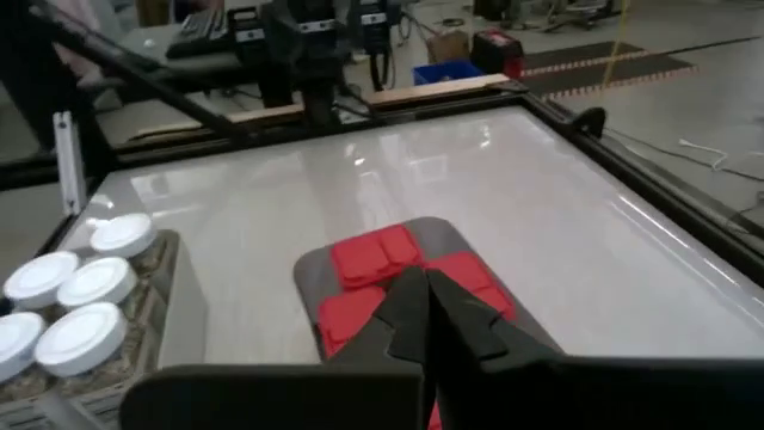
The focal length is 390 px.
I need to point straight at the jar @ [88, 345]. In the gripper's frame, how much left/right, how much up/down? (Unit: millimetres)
left by 186 mm; down by 94 mm

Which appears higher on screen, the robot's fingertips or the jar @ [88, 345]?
the robot's fingertips

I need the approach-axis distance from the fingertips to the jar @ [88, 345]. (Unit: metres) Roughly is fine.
0.09 m

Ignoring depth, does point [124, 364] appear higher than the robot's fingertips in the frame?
no

